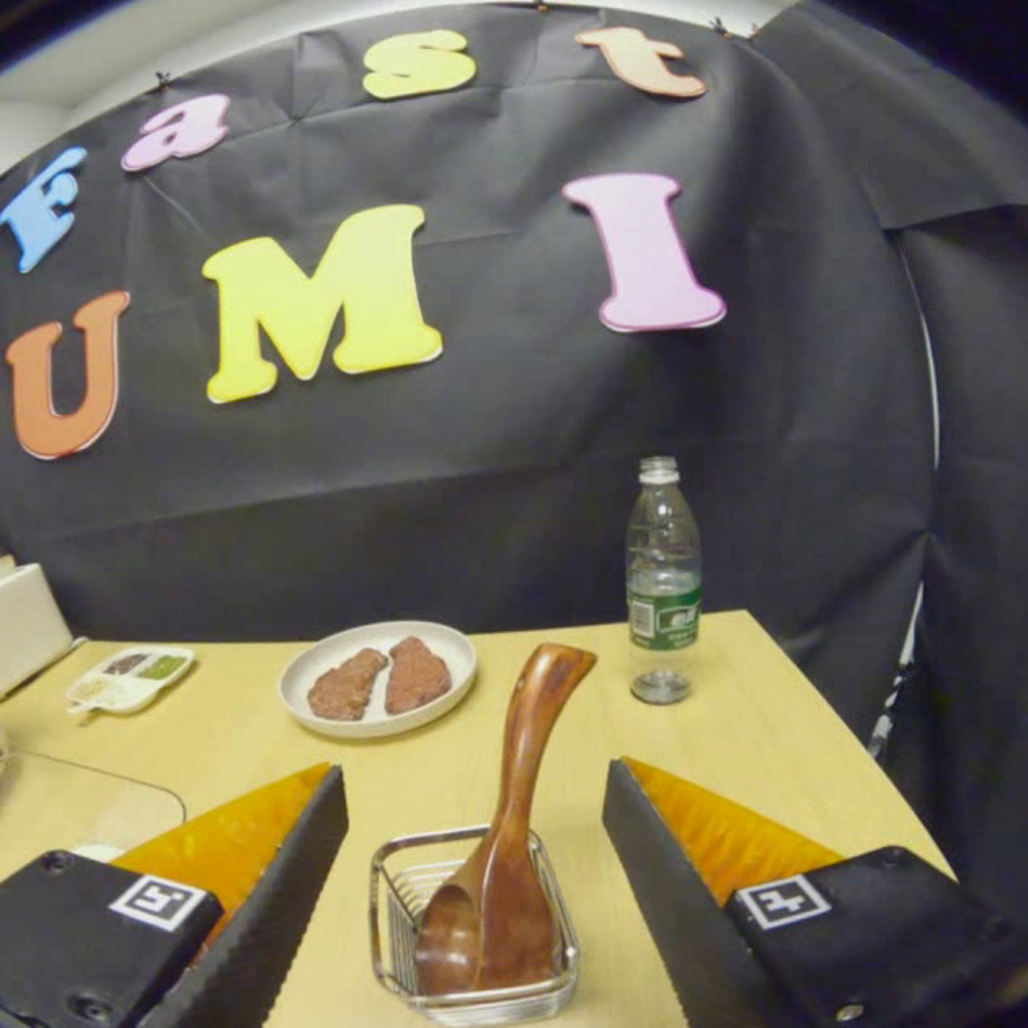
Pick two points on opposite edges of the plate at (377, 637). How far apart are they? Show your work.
Physical size: about 20.2 cm
Opposite edges: (282, 697), (475, 662)
Size in pixels = sqrt((475 - 282)^2 + (697 - 662)^2) = 196 px
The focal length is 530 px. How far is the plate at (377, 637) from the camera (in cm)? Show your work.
Depth = focal length * physical size / size in pixels = 530 * 20.2 / 196 = 54.6 cm
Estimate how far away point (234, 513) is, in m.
0.73
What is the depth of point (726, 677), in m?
0.44
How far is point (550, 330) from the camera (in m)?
0.65
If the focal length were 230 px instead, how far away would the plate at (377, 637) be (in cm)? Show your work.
Depth = focal length * physical size / size in pixels = 230 * 20.2 / 196 = 23.7 cm
